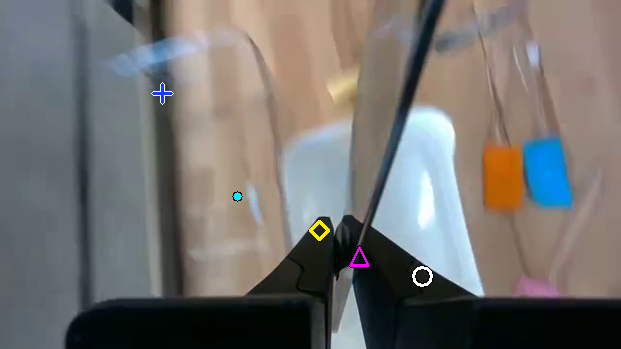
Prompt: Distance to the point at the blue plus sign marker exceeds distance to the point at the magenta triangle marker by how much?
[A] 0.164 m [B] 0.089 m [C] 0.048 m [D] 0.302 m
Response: D

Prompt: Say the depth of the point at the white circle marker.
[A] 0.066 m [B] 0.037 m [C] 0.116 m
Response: A

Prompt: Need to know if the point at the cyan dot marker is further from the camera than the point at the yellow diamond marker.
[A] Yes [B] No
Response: A

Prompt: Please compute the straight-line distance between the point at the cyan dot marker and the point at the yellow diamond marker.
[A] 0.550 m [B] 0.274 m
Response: B

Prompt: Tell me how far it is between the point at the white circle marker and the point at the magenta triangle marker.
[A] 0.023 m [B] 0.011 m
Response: A

